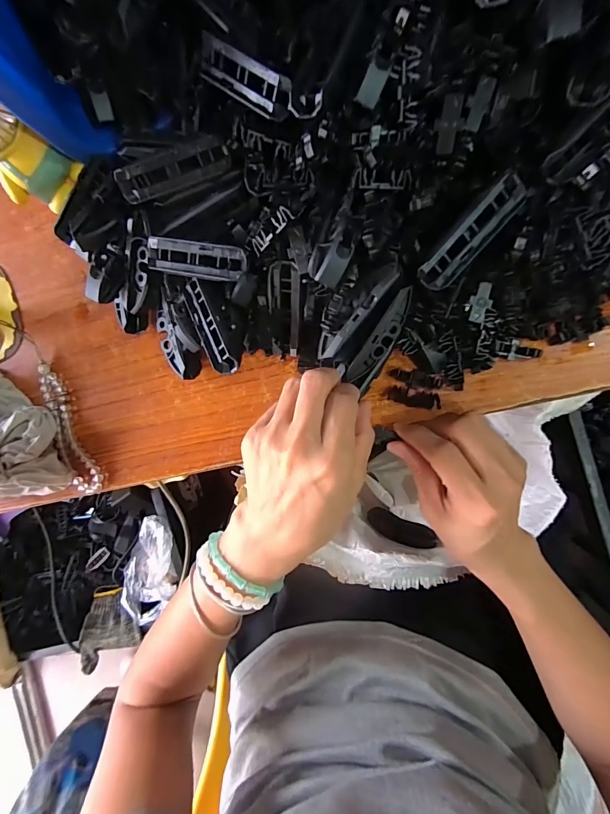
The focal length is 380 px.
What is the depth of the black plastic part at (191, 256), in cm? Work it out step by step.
Endpoints: (146, 253), (247, 266)
Real span ≈ 6.7 cm
Span in the image = √((247 - 146)² + (266 - 253)²) = 102 px
Depth = focal length × real span / span in the image = 380 × 6.7 / 102 = 25.0 cm
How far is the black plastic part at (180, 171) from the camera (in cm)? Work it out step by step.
Endpoints: (119, 189), (228, 152)
Real span ≈ 7.4 cm
Span in the image = √((228 - 119)² + (189 - 152)²) = 115 px
Depth = focal length × real span / span in the image = 380 × 7.4 / 115 = 24.5 cm
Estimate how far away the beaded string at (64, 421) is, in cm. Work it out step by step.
Endpoints: (40, 363), (94, 494)
Real span ≈ 12.0 cm
Span in the image = √((94 - 40)² + (494 - 363)²) = 142 px
Depth = focal length × real span / span in the image = 380 × 12.0 / 142 = 32.1 cm
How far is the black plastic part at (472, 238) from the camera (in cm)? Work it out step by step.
Endpoints: (520, 180), (424, 286)
Real span ≈ 8.4 cm
Span in the image = √((520 - 424)² + (286 - 180)²) = 143 px
Depth = focal length × real span / span in the image = 380 × 8.4 / 143 = 22.3 cm
